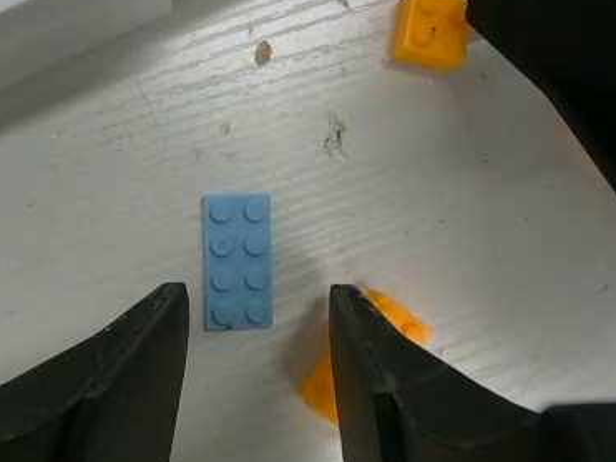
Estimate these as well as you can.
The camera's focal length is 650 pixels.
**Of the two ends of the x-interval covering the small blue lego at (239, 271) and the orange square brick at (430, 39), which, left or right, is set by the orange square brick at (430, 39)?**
right

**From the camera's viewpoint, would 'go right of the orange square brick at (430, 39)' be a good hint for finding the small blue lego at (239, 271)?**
no

